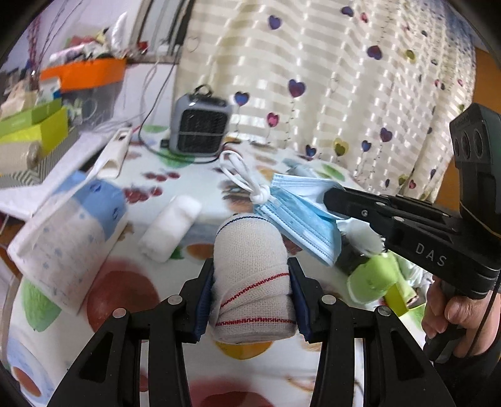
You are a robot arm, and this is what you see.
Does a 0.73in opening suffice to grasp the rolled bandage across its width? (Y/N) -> N.
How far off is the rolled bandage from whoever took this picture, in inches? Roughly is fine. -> 4
